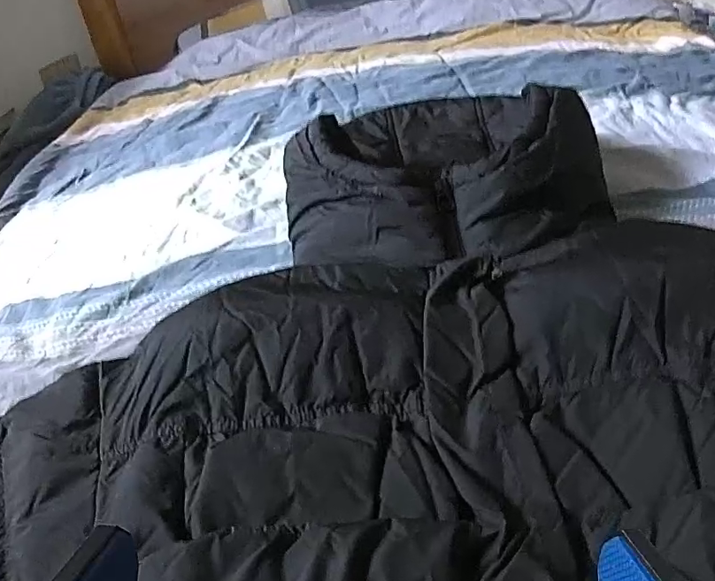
[request] nearer the camera? the spot at column 35, row 252 or the spot at column 110, row 341
A: the spot at column 35, row 252
B: the spot at column 110, row 341
[reply] B
[request] What's the camera depth reading for the spot at column 32, row 130?
A: 83.8 inches
B: 38.4 inches
C: 56.7 inches
[reply] C
[request] So how far away from us is the spot at column 448, row 546 in this picture?
A: 4.9 inches
B: 8.6 inches
C: 2.7 inches
[reply] B
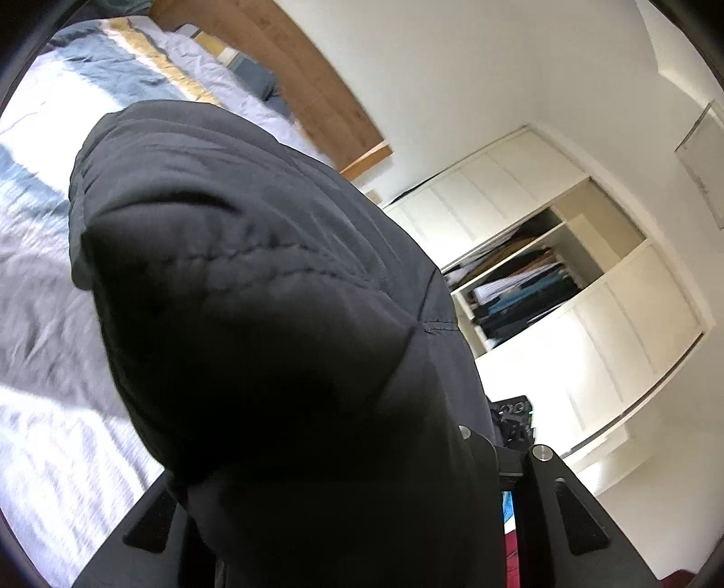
[request] nearer the camera? the spot at column 426, row 149 or the spot at column 339, row 114
A: the spot at column 339, row 114
B: the spot at column 426, row 149
[reply] A
[request] What's the camera depth reading for the spot at column 544, row 177?
A: 300.3 inches
B: 106.9 inches
C: 179.1 inches
D: 63.7 inches
[reply] D
[request] So how far away from us is the spot at column 525, row 106 in this picture?
A: 45.1 inches
B: 64.2 inches
C: 130.1 inches
D: 91.4 inches
[reply] B
